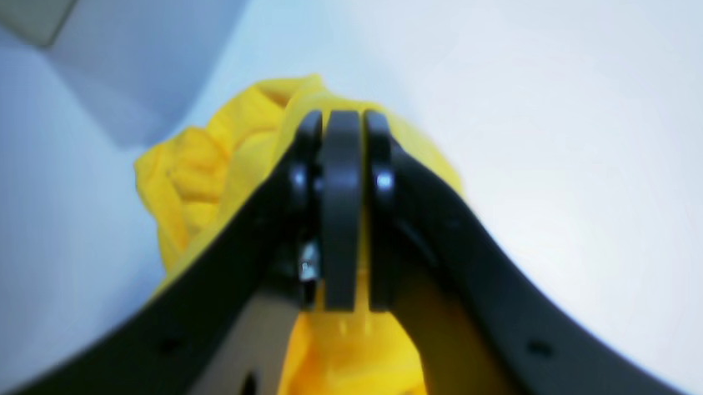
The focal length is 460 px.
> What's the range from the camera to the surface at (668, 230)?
Approx. 10 inches.
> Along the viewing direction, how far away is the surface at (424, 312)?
Approx. 3 inches.
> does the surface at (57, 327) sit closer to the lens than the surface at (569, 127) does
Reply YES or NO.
NO.
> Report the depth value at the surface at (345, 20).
Approx. 13 inches.
